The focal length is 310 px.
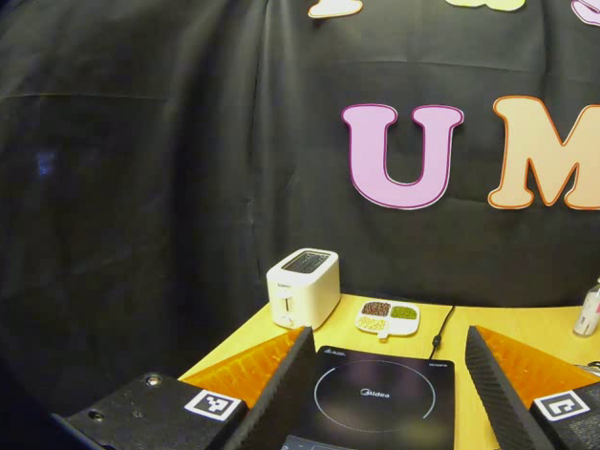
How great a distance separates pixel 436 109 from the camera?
0.624 metres

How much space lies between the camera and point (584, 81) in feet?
1.333

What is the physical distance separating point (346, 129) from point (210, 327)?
2.551 feet

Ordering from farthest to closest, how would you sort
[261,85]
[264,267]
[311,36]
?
[264,267], [261,85], [311,36]

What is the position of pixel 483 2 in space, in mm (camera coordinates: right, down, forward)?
(414, -651, 472)

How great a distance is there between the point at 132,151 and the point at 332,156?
0.525 meters

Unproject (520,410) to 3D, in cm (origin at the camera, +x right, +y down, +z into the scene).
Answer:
(6.0, 7.0, 6.0)

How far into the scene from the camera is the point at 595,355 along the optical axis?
382mm

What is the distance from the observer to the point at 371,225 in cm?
80.6

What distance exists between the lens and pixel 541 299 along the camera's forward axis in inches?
24.75

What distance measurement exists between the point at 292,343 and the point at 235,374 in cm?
3.7

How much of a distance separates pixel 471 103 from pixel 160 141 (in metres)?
0.762

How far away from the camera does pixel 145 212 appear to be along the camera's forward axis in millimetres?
684

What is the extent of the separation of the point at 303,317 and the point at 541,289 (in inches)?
24.92

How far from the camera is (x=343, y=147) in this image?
0.781 m

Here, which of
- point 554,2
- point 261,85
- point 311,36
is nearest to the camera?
point 554,2

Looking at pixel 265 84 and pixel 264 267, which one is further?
pixel 264 267

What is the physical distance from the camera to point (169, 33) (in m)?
0.587

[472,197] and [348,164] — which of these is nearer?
[472,197]

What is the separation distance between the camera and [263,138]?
0.856 m

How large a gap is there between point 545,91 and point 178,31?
3.088 feet

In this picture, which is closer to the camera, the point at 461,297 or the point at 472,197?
the point at 472,197

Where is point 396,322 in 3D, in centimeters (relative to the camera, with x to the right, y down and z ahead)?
(22.4, 28.1, 70.0)
